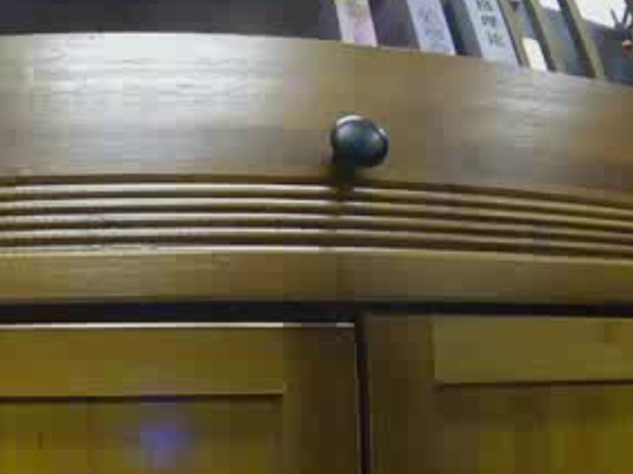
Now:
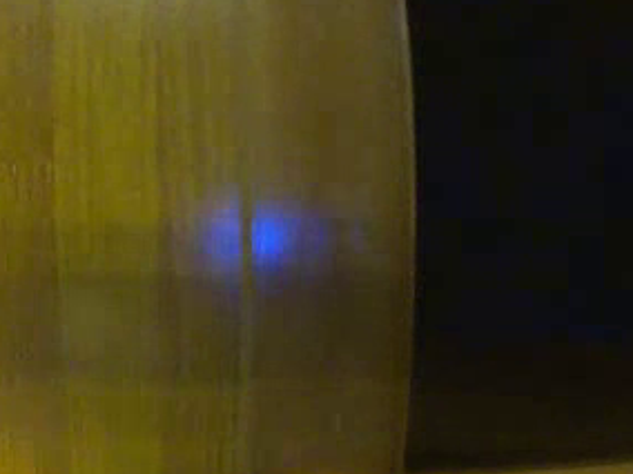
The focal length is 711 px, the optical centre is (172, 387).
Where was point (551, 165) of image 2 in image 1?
hidden
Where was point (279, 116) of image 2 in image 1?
out of view
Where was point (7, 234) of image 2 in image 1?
out of view
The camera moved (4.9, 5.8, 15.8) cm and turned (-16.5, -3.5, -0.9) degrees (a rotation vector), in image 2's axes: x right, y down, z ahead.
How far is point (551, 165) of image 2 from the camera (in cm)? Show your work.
Match in image 1: hidden, so can't triangulate
Depth by eye ~ 35.4 cm
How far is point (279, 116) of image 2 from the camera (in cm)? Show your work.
Match in image 1: out of view, so can't triangulate
Depth by eye ~ 12.1 cm
